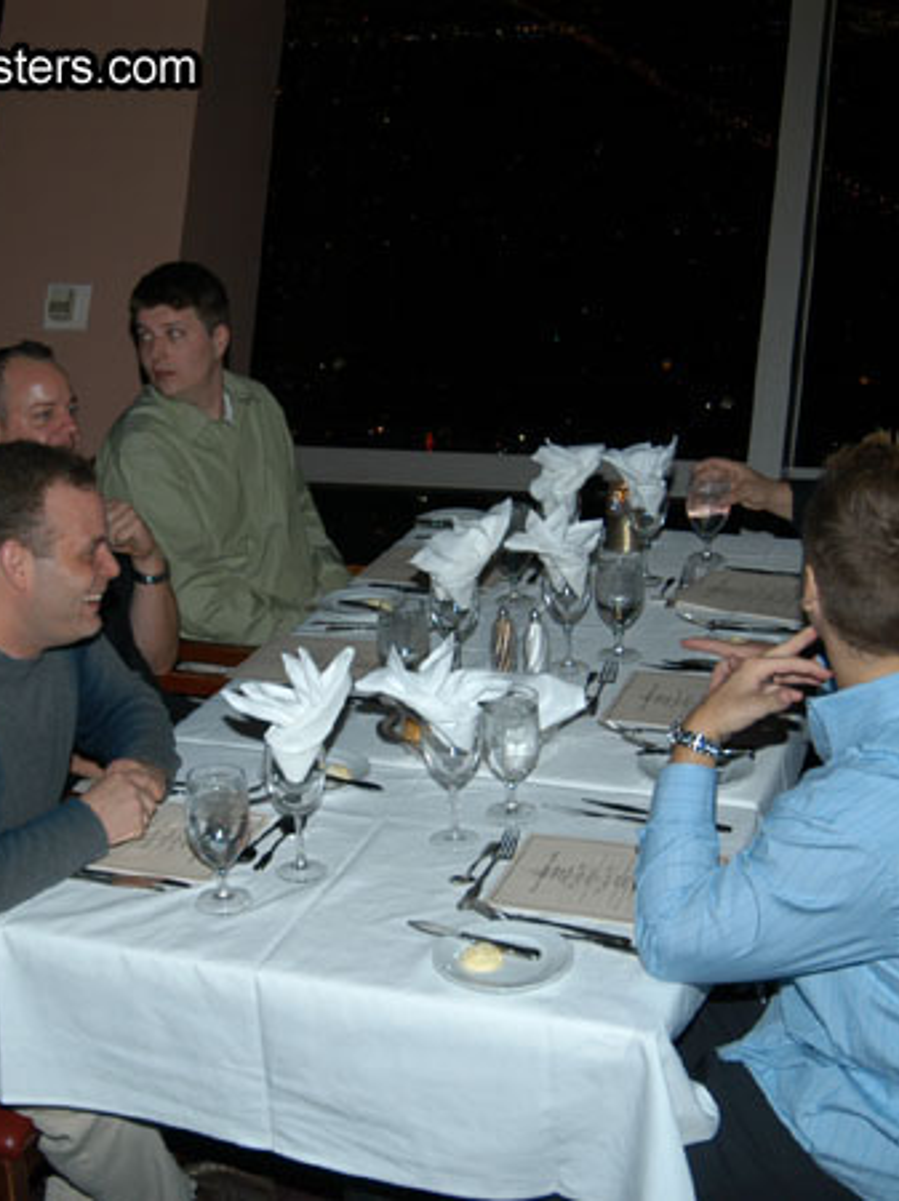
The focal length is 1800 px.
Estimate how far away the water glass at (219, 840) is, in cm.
225.6
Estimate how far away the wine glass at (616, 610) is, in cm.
294.1
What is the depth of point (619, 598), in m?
2.901
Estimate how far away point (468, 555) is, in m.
2.914
